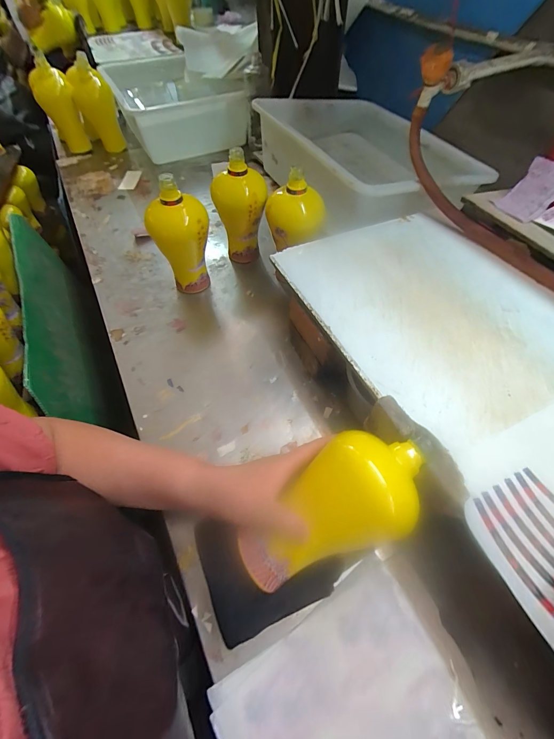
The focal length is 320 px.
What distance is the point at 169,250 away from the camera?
56.9 cm

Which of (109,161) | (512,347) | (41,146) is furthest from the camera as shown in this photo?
(41,146)

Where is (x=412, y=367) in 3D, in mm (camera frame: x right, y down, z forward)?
(175, -3, 408)

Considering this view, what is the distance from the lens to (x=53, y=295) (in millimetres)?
740

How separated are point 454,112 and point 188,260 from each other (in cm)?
70.7

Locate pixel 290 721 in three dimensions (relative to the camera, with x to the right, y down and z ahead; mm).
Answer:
(13, 347, 312)

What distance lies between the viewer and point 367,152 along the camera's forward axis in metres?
0.773

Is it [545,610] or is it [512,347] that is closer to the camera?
[545,610]

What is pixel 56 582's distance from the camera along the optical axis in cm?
21.7

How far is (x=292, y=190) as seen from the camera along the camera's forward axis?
542mm

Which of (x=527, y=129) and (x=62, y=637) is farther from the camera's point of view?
(x=527, y=129)

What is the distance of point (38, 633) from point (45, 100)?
44.74 inches

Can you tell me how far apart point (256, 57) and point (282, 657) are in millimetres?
1158

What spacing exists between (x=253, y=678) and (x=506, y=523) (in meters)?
0.301

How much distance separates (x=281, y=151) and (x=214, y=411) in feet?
2.214

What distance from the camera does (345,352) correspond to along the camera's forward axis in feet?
1.370

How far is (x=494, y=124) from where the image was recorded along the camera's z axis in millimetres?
692

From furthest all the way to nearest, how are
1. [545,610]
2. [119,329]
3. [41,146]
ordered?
[41,146], [119,329], [545,610]

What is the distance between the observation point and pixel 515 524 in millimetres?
301

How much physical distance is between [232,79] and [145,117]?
0.249 m

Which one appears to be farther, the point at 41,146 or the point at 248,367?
the point at 41,146

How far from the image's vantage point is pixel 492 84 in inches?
24.96

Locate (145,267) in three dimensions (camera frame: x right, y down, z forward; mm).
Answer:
(-284, -220, 687)
